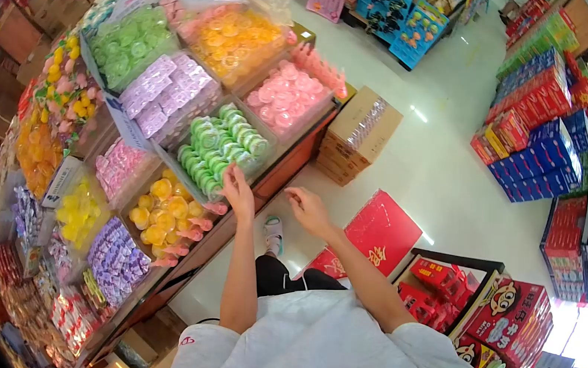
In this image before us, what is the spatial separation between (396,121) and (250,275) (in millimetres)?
871

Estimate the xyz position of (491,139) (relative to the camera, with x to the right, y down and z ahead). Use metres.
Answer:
(1.631, -0.338, 1.343)

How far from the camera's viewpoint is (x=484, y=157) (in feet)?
4.77

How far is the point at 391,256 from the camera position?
1407mm

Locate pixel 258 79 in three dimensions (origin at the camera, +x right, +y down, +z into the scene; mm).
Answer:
(-130, -369, 751)

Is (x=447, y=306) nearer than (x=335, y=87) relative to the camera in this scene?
No

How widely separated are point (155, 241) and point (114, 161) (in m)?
0.32

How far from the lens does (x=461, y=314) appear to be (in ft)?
2.10

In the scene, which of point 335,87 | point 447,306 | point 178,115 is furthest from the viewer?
point 447,306

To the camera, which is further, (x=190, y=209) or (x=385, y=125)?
(x=385, y=125)

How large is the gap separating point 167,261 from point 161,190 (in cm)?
23.3

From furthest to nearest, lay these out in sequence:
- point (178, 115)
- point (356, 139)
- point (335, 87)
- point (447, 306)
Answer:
point (447, 306)
point (356, 139)
point (335, 87)
point (178, 115)

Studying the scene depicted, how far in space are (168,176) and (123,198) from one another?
0.19 metres

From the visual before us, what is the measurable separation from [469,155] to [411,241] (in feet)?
3.03

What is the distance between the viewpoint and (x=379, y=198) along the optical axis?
146.2cm

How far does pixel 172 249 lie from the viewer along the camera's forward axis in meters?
0.63

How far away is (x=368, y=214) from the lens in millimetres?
1437

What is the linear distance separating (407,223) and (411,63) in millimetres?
1224

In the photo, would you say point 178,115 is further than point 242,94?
No

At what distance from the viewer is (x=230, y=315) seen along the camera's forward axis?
1.259ft

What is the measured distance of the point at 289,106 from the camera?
727 millimetres

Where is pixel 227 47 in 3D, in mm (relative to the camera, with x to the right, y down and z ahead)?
(-238, -469, 669)

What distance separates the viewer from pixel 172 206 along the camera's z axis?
25.49 inches
